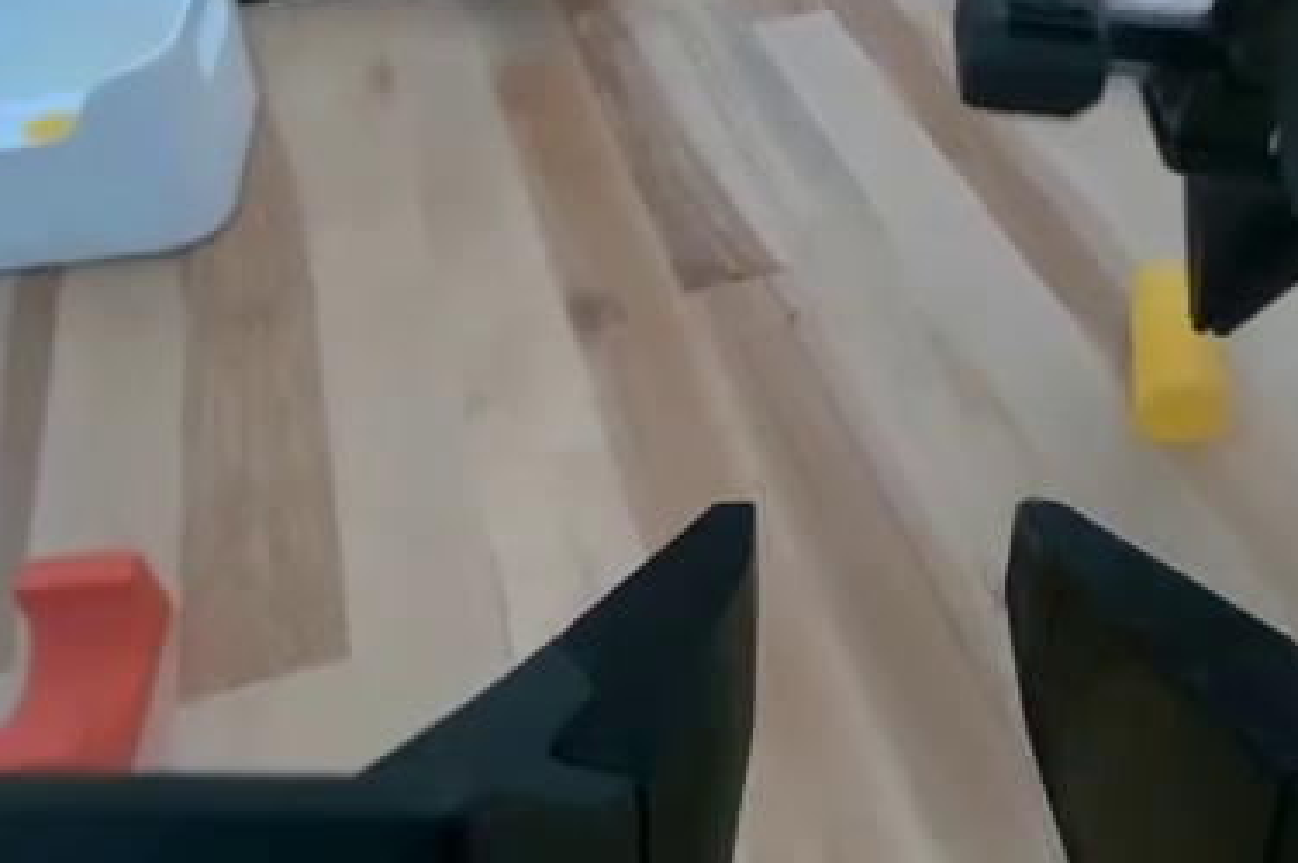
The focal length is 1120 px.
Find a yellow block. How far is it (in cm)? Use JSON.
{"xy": [1171, 391], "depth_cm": 35.9}
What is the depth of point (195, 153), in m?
0.420
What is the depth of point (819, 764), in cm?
29.2
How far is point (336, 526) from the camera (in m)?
0.344
